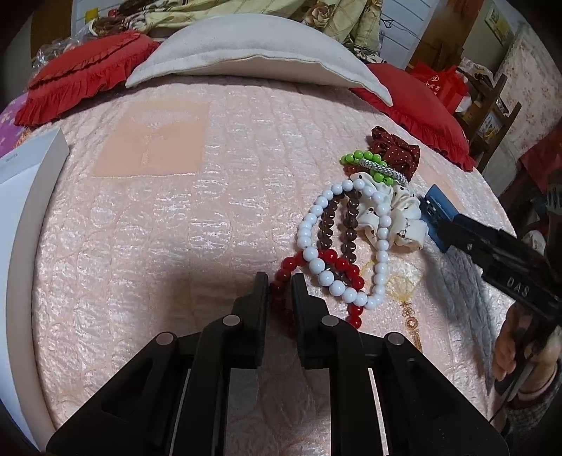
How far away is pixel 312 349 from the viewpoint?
6.5 cm

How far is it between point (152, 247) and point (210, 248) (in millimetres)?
38

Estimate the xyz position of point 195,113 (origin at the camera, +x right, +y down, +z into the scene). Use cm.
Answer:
(-9.2, -13.0, 20.4)

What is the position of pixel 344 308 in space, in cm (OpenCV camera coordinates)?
(4.4, 5.2, 13.0)

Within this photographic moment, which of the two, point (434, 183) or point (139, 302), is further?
point (434, 183)

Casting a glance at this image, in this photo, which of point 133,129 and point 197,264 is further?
point 133,129

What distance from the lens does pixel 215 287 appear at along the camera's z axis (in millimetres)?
119

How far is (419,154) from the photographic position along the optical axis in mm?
225

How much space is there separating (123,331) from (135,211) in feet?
0.271

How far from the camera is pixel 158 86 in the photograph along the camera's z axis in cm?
22.9

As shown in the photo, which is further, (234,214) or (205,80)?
(205,80)

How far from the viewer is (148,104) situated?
0.201 metres

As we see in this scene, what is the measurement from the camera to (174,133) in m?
0.180

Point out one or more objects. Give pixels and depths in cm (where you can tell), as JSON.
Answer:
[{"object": "white box", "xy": [25, 182]}, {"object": "pink quilted bed", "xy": [176, 228], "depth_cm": 13.2}, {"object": "white scrunchie", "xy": [404, 218], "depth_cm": 14.0}, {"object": "red bead bracelet", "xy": [337, 263]}, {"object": "green bead bracelet", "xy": [365, 156]}, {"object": "brown bead bracelet", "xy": [348, 225]}]

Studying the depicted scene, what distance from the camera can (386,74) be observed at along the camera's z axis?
0.372m

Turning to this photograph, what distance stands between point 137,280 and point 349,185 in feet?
0.543

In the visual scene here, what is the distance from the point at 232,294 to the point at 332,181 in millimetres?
135

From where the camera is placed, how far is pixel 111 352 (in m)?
0.079
